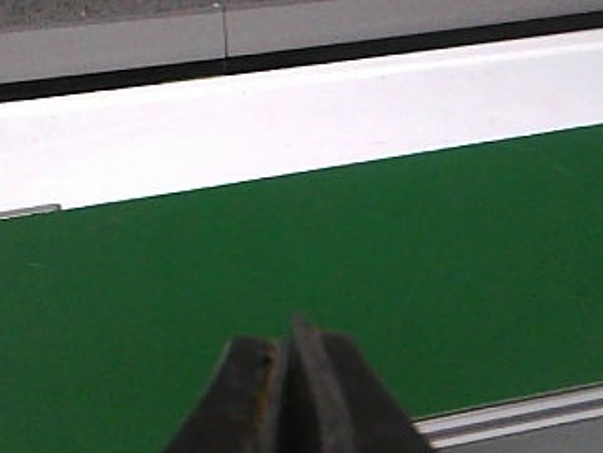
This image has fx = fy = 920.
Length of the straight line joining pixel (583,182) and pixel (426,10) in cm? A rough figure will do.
23 centimeters

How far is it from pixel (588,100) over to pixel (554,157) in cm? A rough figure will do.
16 centimeters

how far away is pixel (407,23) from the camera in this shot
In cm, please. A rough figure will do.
64 centimeters

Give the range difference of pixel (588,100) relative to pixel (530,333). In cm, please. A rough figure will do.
22 centimeters

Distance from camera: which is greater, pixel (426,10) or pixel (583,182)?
pixel (426,10)

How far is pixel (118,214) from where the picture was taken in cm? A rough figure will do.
44 centimeters

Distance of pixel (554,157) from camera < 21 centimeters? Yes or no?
no

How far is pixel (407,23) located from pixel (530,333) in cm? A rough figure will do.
31 centimeters

